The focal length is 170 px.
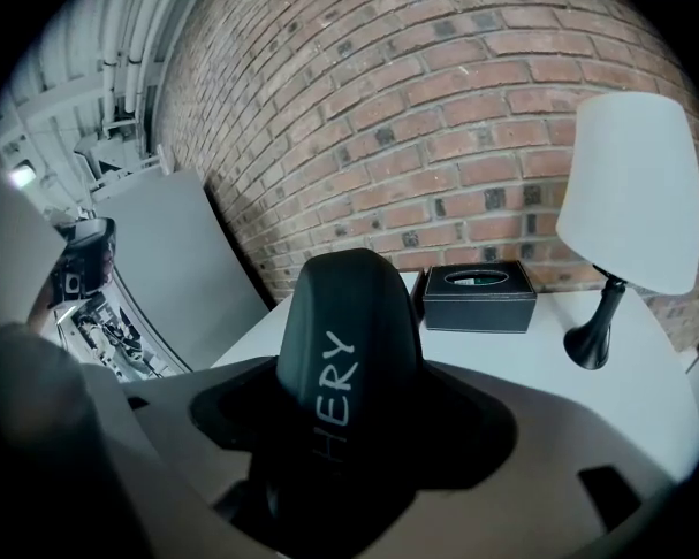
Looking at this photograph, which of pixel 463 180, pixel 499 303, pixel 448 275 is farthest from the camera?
pixel 448 275

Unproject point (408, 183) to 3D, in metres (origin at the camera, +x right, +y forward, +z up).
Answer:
(0.125, 0.330, 0.205)

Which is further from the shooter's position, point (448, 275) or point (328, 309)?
point (448, 275)

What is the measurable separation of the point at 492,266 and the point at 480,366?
0.675 feet

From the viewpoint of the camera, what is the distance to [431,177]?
0.301 meters

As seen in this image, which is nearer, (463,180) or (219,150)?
(463,180)

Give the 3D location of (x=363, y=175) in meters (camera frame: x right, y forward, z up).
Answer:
(0.032, 0.366, 0.242)

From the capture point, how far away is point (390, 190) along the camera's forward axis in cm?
35.6

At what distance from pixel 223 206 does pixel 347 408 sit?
1022mm

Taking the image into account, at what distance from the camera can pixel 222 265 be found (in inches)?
28.62

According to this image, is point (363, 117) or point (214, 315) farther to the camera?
point (214, 315)

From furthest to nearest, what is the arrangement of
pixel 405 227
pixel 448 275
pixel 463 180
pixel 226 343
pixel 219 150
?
pixel 226 343 > pixel 219 150 > pixel 405 227 > pixel 448 275 > pixel 463 180

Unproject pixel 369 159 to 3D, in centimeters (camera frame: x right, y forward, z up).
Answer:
(4.3, 33.8, 26.8)

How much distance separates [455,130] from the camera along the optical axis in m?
0.227

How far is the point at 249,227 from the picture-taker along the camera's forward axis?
0.713m

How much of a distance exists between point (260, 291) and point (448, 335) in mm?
1047

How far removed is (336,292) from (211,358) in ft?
3.066

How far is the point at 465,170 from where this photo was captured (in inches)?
10.26

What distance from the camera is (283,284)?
831 mm

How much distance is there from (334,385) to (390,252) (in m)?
0.411

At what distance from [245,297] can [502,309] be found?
0.981 m

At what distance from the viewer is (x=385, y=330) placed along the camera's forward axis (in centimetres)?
9.0

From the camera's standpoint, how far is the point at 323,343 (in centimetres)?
8.2
